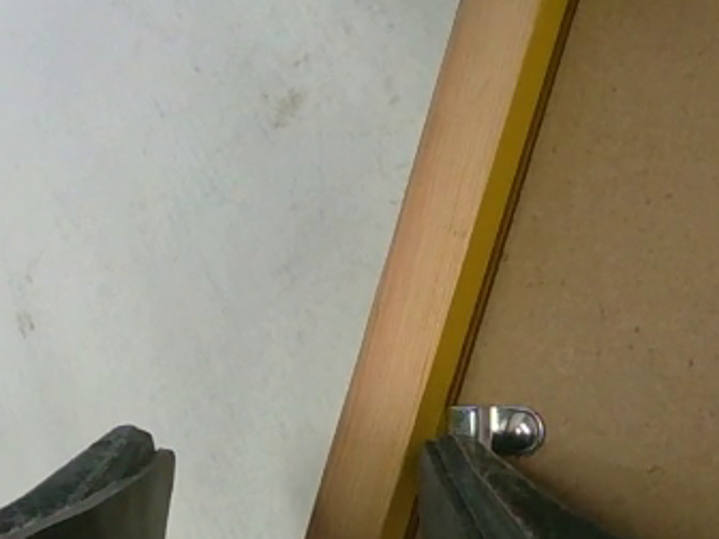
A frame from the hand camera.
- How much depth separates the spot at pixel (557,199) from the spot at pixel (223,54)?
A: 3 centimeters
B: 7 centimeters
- B
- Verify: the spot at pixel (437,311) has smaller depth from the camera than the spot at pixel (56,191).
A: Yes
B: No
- A
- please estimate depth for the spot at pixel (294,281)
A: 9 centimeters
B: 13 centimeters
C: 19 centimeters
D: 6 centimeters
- C
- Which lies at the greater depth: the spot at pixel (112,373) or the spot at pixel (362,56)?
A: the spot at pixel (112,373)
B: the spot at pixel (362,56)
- A
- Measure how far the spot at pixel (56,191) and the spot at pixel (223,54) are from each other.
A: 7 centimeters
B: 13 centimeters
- A
